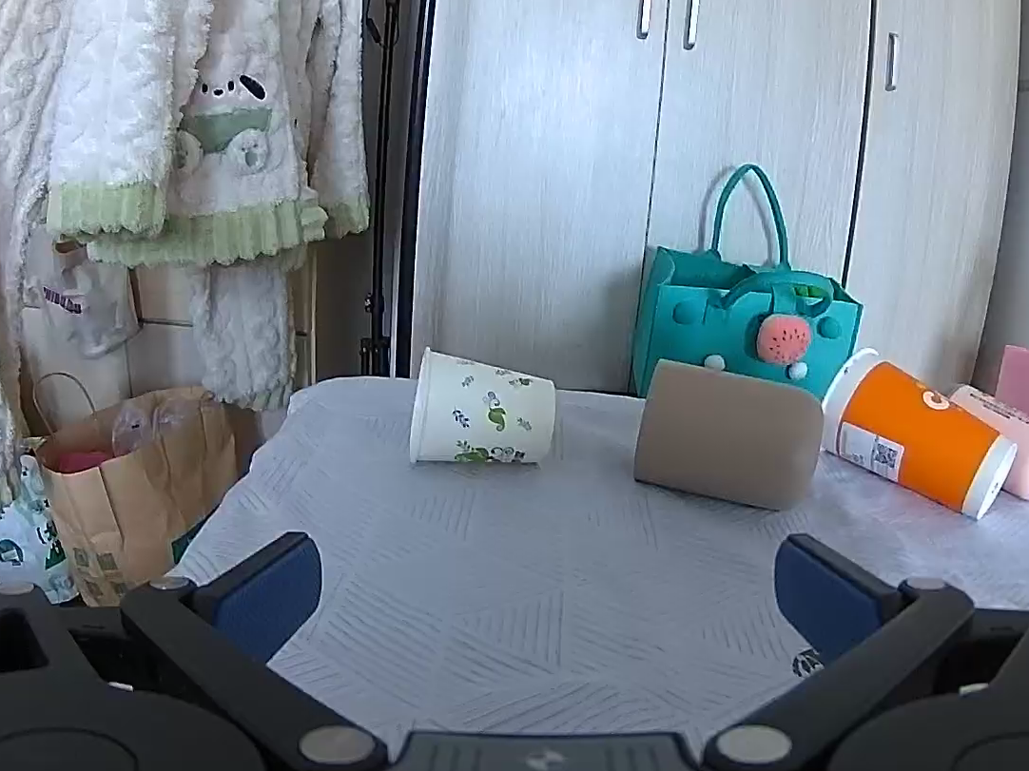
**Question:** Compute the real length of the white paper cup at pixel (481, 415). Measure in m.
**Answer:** About 0.081 m.

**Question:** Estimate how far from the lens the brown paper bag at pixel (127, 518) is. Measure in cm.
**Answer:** About 82.4 cm.

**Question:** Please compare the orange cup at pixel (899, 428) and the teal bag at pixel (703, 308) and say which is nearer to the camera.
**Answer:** The orange cup.

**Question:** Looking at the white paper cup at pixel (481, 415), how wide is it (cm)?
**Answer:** About 5.6 cm.

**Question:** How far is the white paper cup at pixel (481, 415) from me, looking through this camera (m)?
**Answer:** About 0.398 m.

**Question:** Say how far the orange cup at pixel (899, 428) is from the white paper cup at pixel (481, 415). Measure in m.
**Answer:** About 0.272 m.

